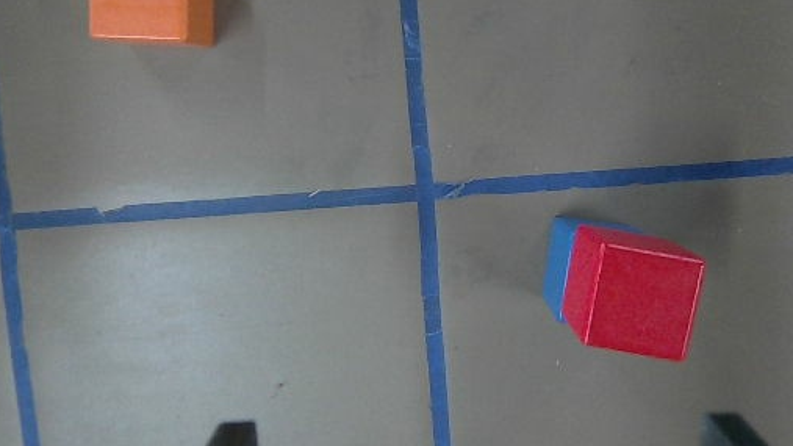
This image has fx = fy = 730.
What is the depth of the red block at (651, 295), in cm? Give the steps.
Real size ~ 6.0 cm
Endpoints: (568, 281), (696, 304)
Size in pixels = sqrt((696 - 568)**2 + (304 - 281)**2) = 130 px
Distance from the camera = focal length * real size / size in pixels = 730 * 6.0 / 130 = 33.7 cm
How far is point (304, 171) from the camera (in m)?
0.42
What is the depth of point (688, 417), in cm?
43.4
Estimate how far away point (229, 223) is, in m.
0.42
